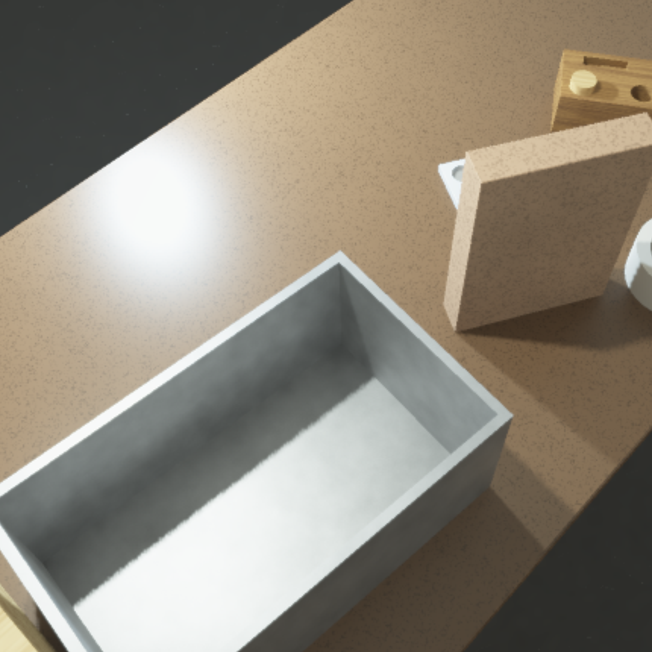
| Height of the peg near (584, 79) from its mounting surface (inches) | 0.5 in |
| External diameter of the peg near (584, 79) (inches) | 1.1 in |
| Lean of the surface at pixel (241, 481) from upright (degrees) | 90° |
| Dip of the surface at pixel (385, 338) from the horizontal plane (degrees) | 90° |
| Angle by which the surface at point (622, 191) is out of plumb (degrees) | 0° |
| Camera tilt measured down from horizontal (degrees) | 58° |
